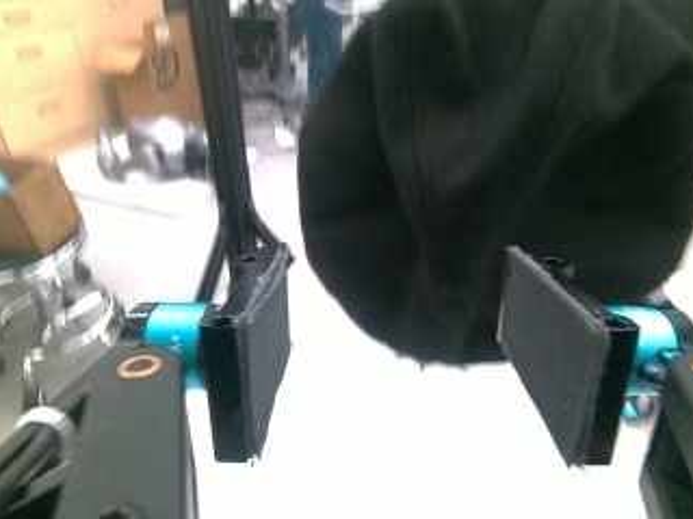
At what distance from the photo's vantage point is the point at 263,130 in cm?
303.0

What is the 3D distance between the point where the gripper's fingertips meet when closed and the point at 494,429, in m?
0.449

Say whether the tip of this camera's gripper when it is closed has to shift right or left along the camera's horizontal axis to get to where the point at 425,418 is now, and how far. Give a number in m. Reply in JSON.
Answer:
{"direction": "right", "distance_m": 0.075}

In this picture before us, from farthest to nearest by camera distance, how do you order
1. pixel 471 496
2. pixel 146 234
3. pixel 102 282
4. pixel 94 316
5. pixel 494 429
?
pixel 146 234 > pixel 102 282 > pixel 94 316 > pixel 494 429 > pixel 471 496

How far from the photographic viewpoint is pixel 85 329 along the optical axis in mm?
1376

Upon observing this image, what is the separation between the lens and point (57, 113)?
2.448m

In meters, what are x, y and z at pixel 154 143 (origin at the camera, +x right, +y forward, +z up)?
(-0.886, 2.176, 0.537)

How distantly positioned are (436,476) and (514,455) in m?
0.087

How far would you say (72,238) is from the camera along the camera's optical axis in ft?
3.882

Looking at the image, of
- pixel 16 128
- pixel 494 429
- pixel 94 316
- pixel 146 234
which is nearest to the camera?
pixel 494 429

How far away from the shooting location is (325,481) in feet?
1.478

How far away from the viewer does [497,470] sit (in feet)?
1.511

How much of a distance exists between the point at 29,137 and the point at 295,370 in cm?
244.6

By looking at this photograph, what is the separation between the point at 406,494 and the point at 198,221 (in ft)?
5.941

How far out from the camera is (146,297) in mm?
1643

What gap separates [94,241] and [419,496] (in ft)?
6.147

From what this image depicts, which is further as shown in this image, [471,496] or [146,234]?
[146,234]

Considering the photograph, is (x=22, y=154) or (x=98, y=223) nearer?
(x=98, y=223)

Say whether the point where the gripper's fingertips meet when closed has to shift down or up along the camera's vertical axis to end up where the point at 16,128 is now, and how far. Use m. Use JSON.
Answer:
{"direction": "up", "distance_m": 0.640}

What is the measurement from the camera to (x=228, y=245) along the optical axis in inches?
58.77

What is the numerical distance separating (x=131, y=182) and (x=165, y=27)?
36.01 inches

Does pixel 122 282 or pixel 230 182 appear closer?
pixel 230 182

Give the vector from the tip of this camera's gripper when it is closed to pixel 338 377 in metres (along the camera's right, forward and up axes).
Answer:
(-0.020, 0.443, -0.132)

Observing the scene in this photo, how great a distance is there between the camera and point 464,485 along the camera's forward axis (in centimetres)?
44.8

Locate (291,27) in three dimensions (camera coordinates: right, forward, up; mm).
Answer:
(-423, 3598, 1789)

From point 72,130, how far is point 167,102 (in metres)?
0.526

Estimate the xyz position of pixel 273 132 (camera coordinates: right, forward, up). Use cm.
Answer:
(-45.9, 298.5, 80.4)
